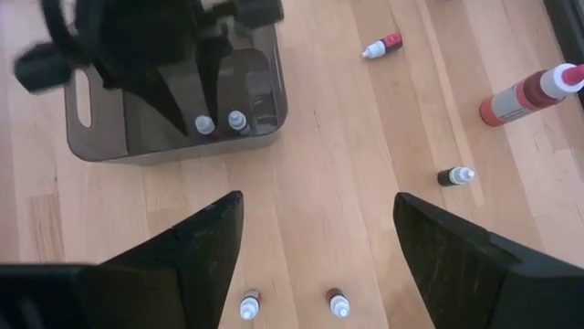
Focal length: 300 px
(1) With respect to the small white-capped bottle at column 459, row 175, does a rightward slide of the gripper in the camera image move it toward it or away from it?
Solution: toward it
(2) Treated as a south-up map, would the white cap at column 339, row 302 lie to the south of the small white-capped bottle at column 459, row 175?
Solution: no
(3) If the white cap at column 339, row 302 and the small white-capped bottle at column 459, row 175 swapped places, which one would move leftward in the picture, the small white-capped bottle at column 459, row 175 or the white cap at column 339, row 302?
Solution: the small white-capped bottle
